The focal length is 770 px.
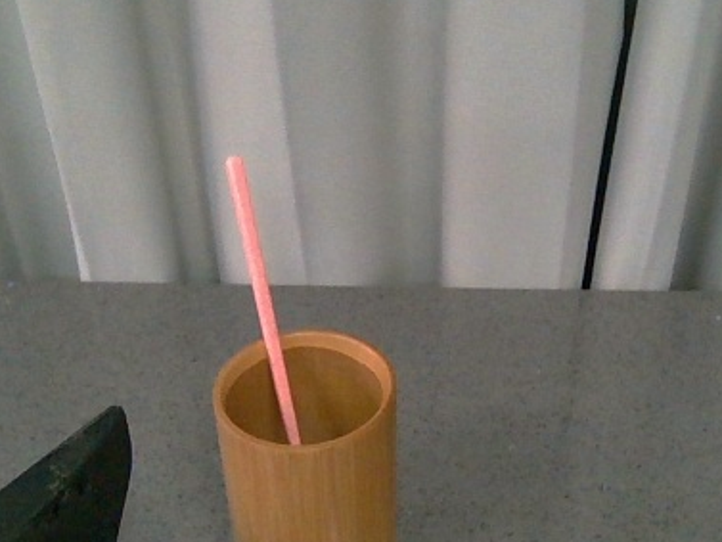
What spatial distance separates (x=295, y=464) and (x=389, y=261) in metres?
0.376

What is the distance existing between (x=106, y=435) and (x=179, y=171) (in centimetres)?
57.6

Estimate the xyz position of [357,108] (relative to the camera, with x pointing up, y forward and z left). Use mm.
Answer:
(124, 578, 3)

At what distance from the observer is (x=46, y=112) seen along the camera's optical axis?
22.71 inches

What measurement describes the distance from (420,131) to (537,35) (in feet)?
0.405

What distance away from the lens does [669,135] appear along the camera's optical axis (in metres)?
0.562

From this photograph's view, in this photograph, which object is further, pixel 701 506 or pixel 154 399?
pixel 154 399

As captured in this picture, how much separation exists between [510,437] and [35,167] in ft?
1.534

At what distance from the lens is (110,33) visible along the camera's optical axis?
55.3 centimetres

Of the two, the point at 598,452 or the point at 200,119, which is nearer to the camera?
the point at 598,452

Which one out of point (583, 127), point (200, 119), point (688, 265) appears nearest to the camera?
point (583, 127)

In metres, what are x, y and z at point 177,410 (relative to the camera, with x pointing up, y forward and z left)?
(-0.095, 0.519, 0.125)

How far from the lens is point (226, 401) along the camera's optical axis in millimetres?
336

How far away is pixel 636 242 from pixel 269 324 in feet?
1.229

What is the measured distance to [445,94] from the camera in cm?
56.9

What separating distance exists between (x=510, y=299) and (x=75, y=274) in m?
0.384

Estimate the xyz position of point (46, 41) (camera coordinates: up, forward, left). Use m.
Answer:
(0.165, 0.543, 0.225)

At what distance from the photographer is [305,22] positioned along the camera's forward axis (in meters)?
0.529

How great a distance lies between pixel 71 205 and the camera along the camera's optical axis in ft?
2.050

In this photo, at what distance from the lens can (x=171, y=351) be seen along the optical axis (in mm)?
577

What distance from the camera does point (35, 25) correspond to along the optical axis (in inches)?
21.16

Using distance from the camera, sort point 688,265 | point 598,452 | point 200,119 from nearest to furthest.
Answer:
1. point 598,452
2. point 200,119
3. point 688,265

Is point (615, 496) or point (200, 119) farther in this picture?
point (200, 119)
